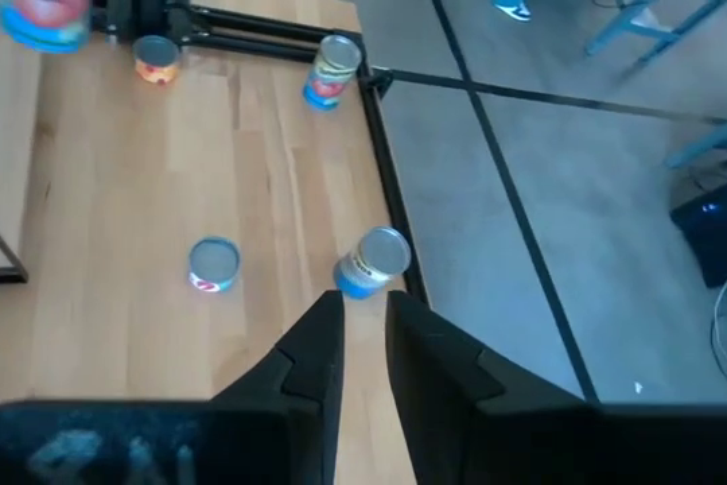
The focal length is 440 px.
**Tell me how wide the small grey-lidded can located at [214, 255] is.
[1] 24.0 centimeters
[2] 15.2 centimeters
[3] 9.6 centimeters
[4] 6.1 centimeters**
4

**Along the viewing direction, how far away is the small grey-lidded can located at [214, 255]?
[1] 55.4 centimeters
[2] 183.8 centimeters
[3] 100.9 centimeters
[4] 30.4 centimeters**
1

